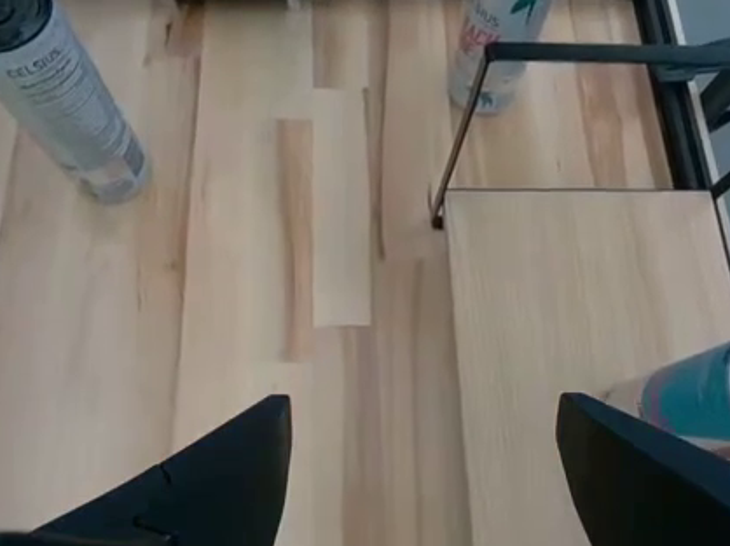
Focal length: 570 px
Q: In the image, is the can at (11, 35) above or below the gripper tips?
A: Above
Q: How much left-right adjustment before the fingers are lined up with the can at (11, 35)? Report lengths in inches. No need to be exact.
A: Left by 8 in
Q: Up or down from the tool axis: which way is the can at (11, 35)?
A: Up
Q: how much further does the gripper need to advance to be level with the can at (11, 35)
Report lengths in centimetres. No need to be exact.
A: Approximately 22 cm
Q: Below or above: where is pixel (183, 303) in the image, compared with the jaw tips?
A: Above
